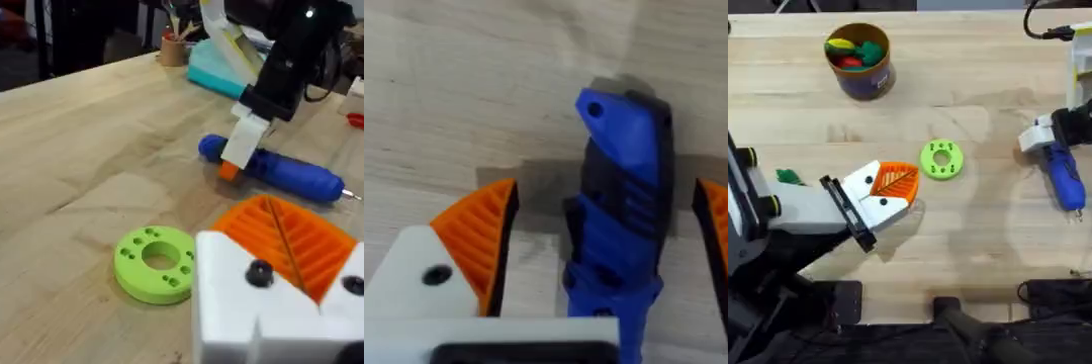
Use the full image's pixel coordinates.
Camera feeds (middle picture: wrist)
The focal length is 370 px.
Next, the distance between the spot at pixel (413, 122) and the screwdriver at (619, 217). (Unit: centimeters) Reply in plain English.
=> Around 12.7 centimeters.
Let me know the depth of the spot at pixel (706, 19). (Unit: centimeters) Reply in plain English.
=> Approximately 17.3 centimeters.
What's the range from the camera to the spot at pixel (413, 122) (centimeters)? Reply in plain English.
=> Maybe 22.0 centimeters.
depth from camera for the screwdriver at (619, 217)
(Unit: centimeters) Reply in plain English.
=> 18.5 centimeters or so.
Which sits closer to the camera, the spot at pixel (379, 104) or the spot at pixel (683, 65), in this frame? Reply in plain English.
=> The spot at pixel (683, 65) is closer to the camera.
which is nearer, the spot at pixel (678, 246) or the spot at pixel (613, 272)
Reply in plain English.
=> The spot at pixel (613, 272) is the nearer one.
Taking 14 centimeters as the threshold, is the spot at pixel (653, 69) beyond it from the camera?
=> Yes
